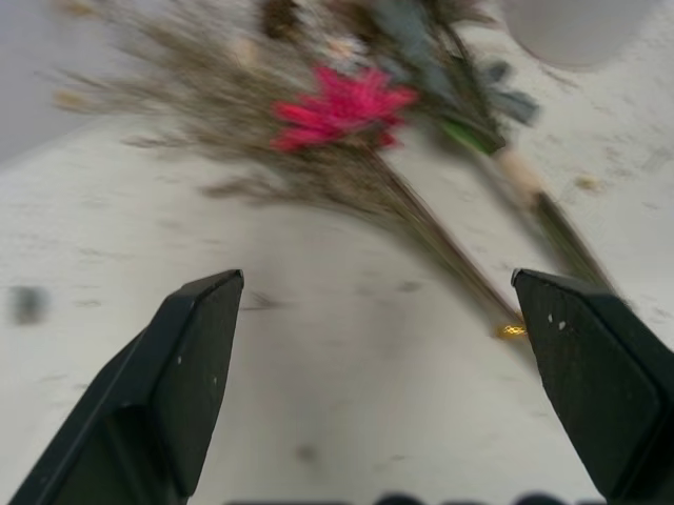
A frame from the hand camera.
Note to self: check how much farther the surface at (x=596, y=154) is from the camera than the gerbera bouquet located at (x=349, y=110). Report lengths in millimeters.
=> Approximately 42 mm
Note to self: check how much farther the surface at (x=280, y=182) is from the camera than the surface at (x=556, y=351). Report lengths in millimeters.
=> Approximately 132 mm
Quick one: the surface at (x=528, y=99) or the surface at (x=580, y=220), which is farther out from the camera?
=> The surface at (x=528, y=99)
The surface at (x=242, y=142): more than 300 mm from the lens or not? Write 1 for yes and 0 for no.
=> 0
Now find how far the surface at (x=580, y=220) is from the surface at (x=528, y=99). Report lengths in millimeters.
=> Approximately 83 mm
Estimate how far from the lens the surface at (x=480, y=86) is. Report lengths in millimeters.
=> Approximately 214 mm
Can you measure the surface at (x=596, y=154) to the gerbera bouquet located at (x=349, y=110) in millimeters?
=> Approximately 146 mm
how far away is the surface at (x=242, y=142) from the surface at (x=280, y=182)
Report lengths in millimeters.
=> Approximately 34 mm
